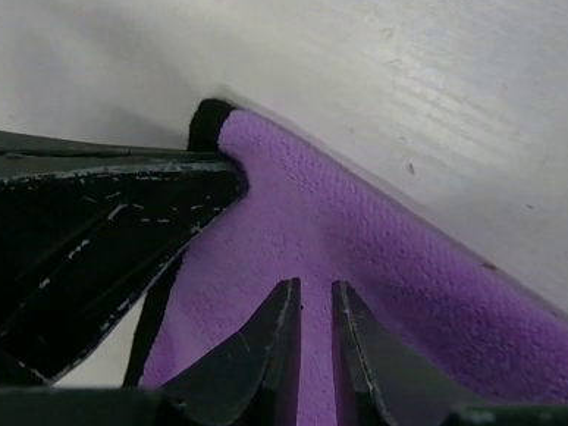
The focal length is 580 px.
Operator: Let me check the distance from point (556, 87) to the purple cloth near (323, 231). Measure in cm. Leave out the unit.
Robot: 7.4
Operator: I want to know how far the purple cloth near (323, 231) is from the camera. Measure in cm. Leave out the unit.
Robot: 17.0
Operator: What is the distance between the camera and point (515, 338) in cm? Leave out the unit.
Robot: 14.3
